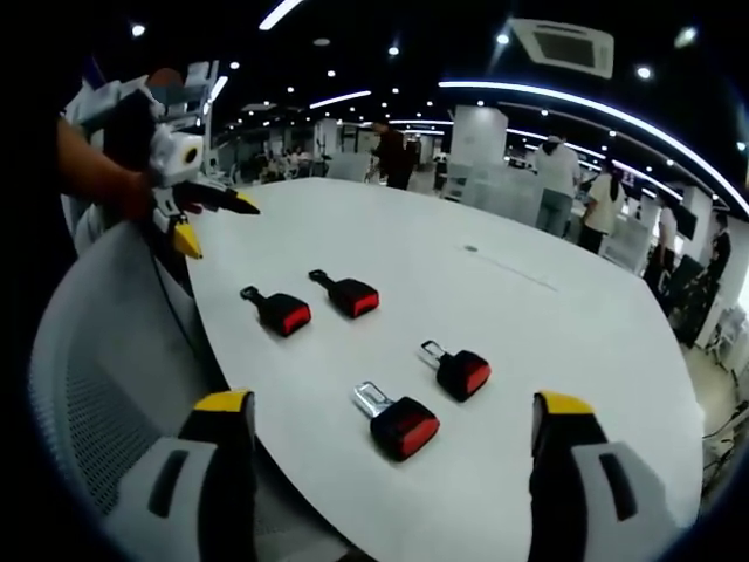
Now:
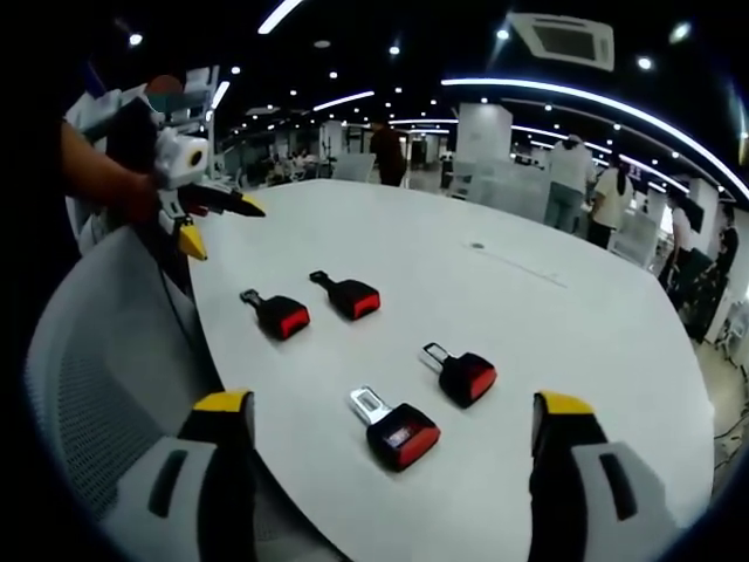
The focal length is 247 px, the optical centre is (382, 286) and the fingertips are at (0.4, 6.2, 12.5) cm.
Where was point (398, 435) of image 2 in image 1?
[400, 427]
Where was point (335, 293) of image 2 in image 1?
[334, 291]
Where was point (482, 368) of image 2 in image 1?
[477, 364]
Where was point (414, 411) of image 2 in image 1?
[415, 404]
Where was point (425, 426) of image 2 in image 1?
[425, 418]
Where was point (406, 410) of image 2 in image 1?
[407, 403]
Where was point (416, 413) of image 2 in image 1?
[416, 406]
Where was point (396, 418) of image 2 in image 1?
[397, 411]
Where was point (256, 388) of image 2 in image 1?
[257, 387]
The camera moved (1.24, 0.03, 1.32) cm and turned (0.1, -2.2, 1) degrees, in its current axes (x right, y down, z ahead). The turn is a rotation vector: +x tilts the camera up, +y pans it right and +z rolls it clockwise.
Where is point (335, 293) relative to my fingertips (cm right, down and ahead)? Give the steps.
Match in image 1: (334, 291)
Lens distortion: small
Corrected for the turn = (334, 291) rotated by (-0.1, 2.2, -1) degrees = (344, 292)
Parallax in x = 344 − 335 = 9 px, too small to triangulate
Depth ≈ 34.9 cm
Right of the camera ≈ -6.8 cm
Down from the camera ≈ 0.9 cm
Offset = (right, down, depth) − fingertips = (-6.8, 0.9, 34.9) − (0.4, 6.2, 12.5) = (-7.2, -5.3, 22.4) cm
Between the fingers? no
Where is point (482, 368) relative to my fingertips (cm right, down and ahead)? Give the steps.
Match in image 1: (477, 364)
Lens distortion: small
Corrected for the turn = (477, 364) rotated by (-0.1, 2.2, -1) degrees = (489, 364)
Parallax in x = 489 − 482 = 7 px, too small to triangulate
Depth ≈ 22.6 cm
Right of the camera ≈ 10.1 cm
Down from the camera ≈ 8.2 cm
Offset = (right, down, depth) − fingertips = (10.1, 8.2, 22.6) − (0.4, 6.2, 12.5) = (9.7, 2.0, 10.1) cm
Between the fingers? no
